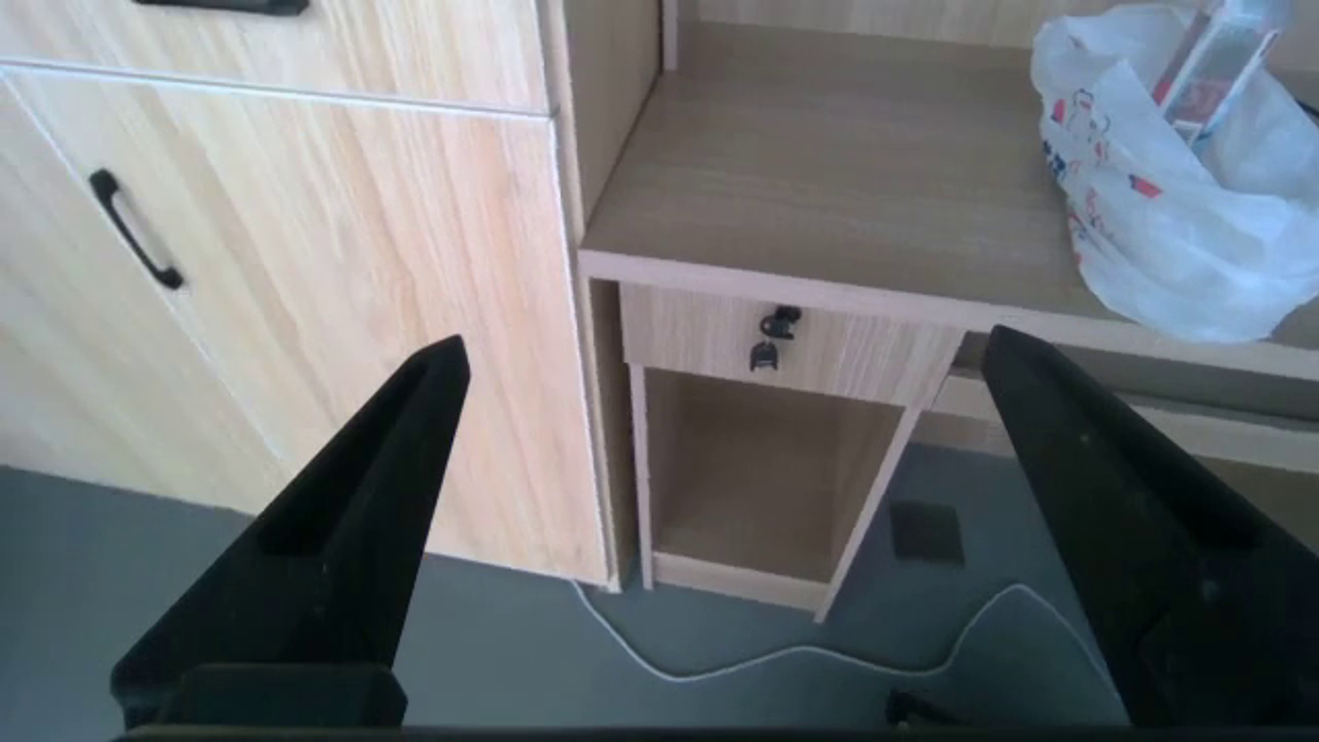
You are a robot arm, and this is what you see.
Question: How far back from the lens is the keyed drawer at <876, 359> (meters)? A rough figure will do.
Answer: Its depth is about 0.57 m.

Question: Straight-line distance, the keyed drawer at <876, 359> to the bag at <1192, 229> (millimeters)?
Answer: I get 228 mm.

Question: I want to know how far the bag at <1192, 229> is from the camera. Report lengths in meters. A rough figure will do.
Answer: 0.43 m.

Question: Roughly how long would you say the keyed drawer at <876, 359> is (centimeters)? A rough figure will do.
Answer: I make the keyed drawer at <876, 359> about 28 cm.

